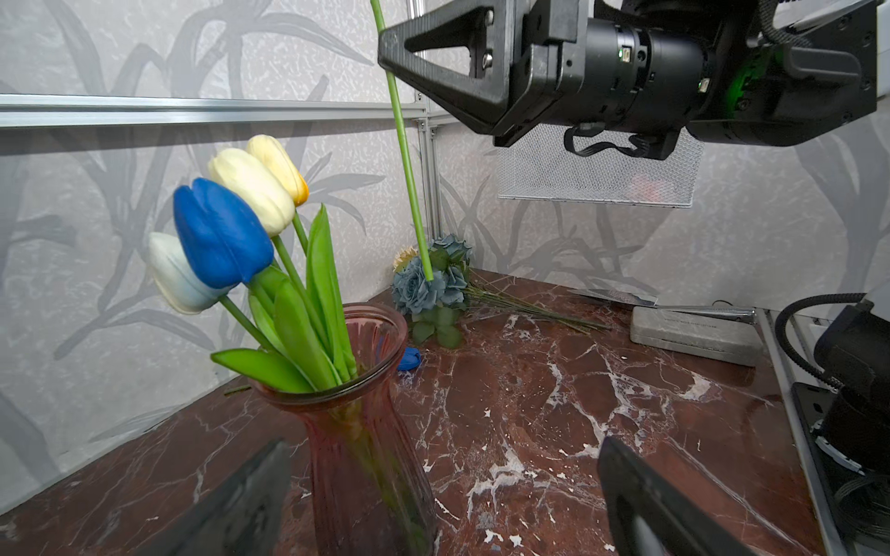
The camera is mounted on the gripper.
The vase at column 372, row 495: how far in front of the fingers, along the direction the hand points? Approximately 6.8 cm.
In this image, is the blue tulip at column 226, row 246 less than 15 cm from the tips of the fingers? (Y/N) Y
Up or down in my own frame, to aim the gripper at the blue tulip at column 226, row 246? It's up in the gripper's frame.
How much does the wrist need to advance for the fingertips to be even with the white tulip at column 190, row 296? Still 8.1 cm.
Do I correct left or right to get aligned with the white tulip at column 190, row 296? The white tulip at column 190, row 296? left.
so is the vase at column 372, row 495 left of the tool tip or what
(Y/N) Y
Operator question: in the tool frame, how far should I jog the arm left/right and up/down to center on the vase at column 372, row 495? Move the gripper 5.0 cm to the left and 14.0 cm down.
